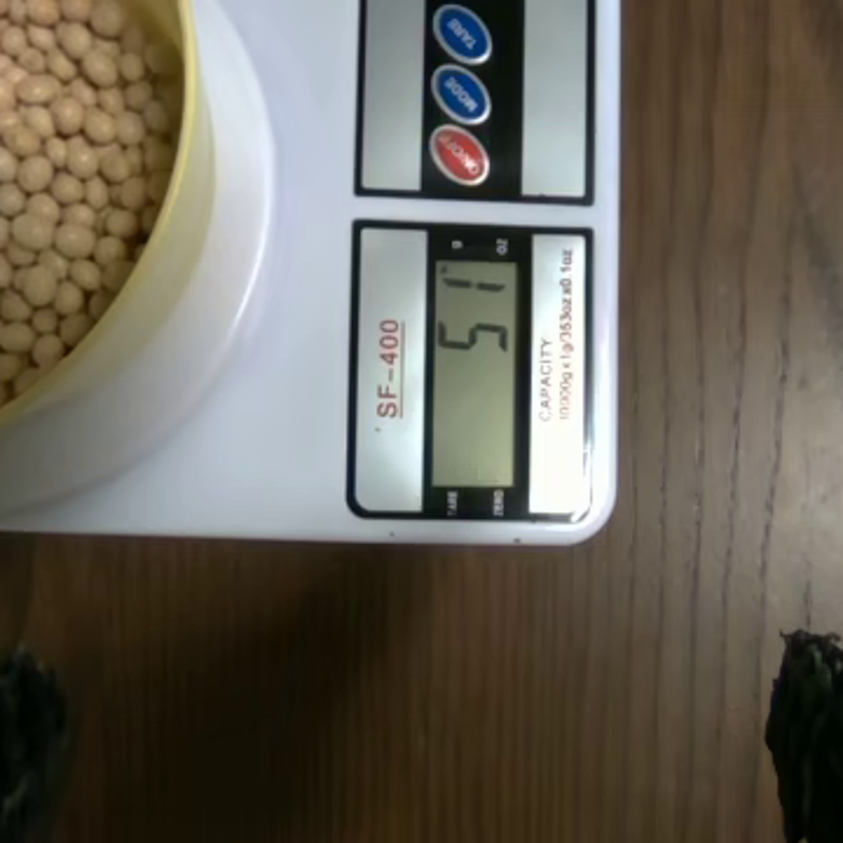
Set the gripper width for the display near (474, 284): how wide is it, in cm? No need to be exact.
2 cm
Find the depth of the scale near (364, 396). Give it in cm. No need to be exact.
17 cm
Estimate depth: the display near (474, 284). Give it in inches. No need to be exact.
7 in
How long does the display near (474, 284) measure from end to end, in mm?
51 mm
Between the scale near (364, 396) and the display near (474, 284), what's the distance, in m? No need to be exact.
0.04 m
